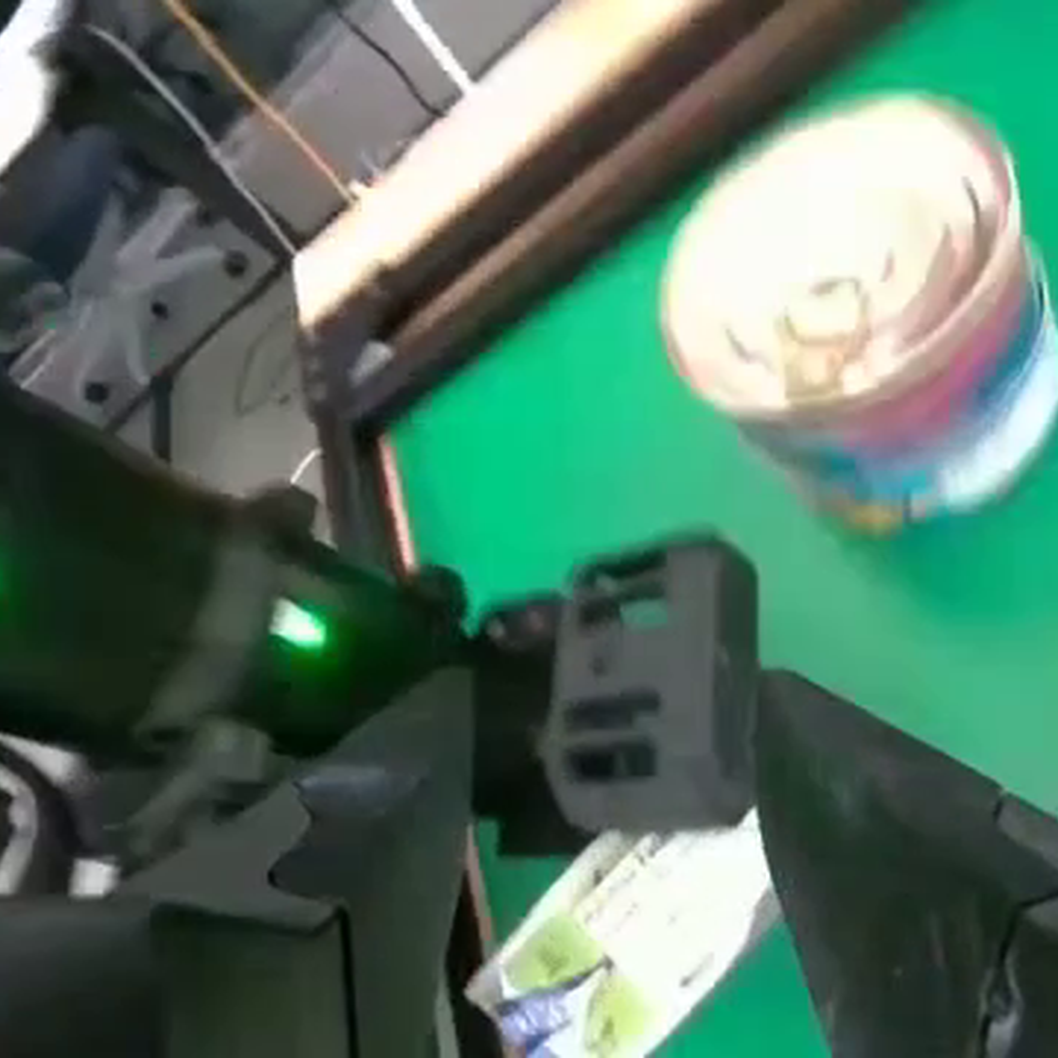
- Planning a pinch grasp on the gold-lidded tin: how wide is it, in centimetres?
- Somewhere near 8.3 centimetres.
- Estimate the camera's range to the gold-lidded tin. (Unit: centimetres)
- Somewhere near 21.5 centimetres.
